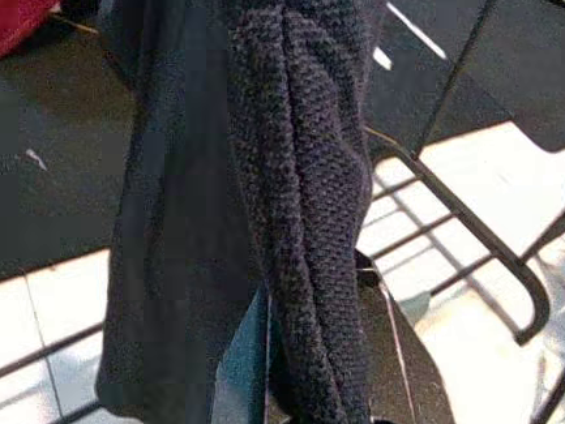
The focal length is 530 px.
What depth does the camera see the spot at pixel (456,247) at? ~113.6 cm.
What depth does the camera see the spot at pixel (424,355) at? ~7.4 cm.
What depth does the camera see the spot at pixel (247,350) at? ~7.5 cm.
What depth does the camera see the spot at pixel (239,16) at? ~6.9 cm.
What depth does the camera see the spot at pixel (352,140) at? ~7.6 cm.
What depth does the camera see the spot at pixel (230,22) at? ~6.9 cm.
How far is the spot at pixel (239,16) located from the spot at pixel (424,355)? ~5.2 cm.
